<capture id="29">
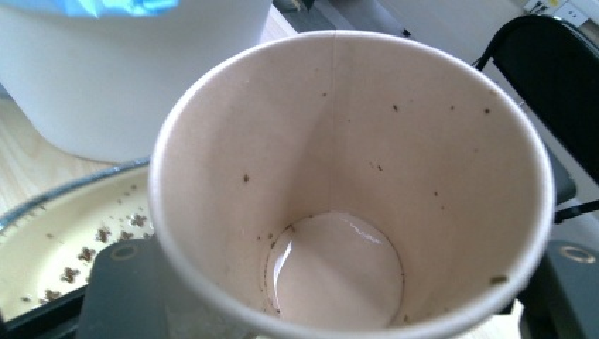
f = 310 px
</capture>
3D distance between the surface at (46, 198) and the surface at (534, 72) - 34.7 inches.
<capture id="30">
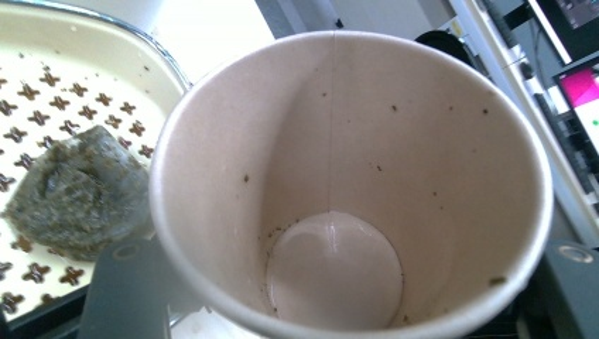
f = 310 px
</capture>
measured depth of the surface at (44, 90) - 5.4 inches.
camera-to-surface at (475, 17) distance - 48.2 inches.
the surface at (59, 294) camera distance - 4.6 inches.
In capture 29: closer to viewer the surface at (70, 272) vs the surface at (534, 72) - The surface at (70, 272).
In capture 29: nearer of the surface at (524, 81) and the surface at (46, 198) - The surface at (46, 198).
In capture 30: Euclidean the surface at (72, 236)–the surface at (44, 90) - 2.7 inches.
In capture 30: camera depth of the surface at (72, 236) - 4.9 inches.
